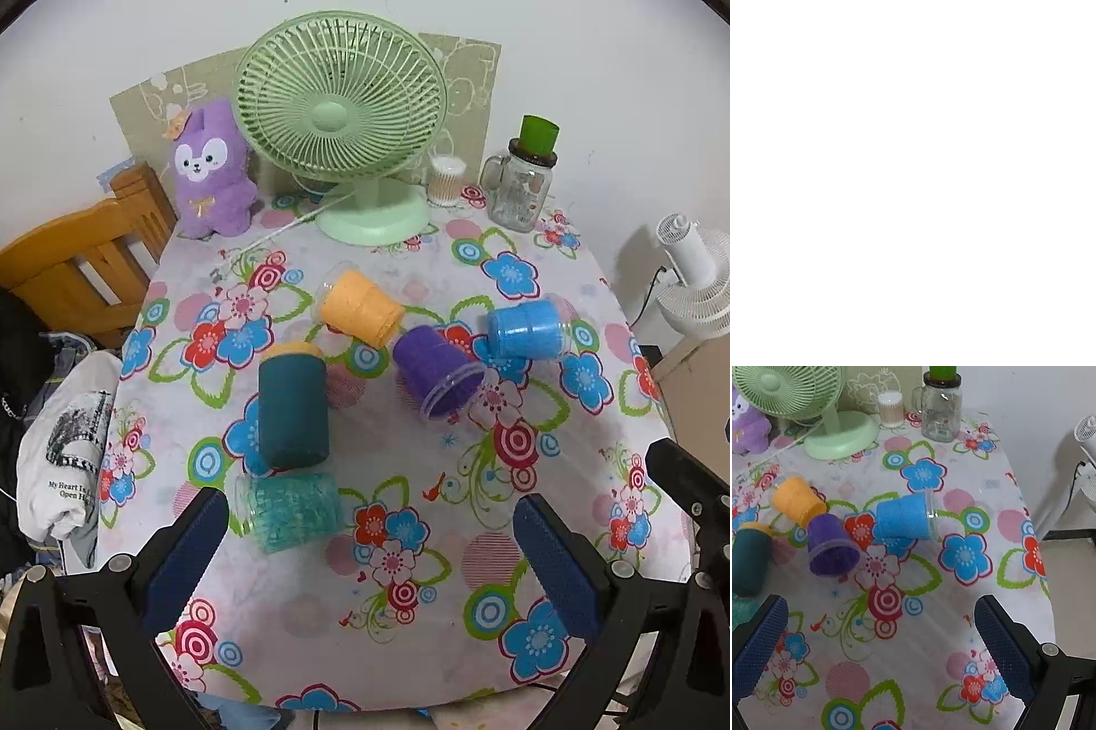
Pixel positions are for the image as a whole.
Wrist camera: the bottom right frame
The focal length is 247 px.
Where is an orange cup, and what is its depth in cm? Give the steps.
Position in the image: (799, 502)
Opposite edges: (783, 514), (813, 490)
Size in pixels = sqrt((813 - 783)**2 + (514 - 490)**2) = 38 px
Actual size ~ 6.1 cm
Depth = focal length * actual size / size in pixels = 247 * 6.1 / 38 = 39.6 cm
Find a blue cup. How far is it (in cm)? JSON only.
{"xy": [904, 517], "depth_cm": 32.5}
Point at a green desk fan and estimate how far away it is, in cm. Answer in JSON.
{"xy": [791, 385], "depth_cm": 30.6}
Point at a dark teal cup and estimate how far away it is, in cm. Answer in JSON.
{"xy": [749, 561], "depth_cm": 32.7}
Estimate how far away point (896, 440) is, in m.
0.50
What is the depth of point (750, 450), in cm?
54.9
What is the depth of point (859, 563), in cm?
35.6
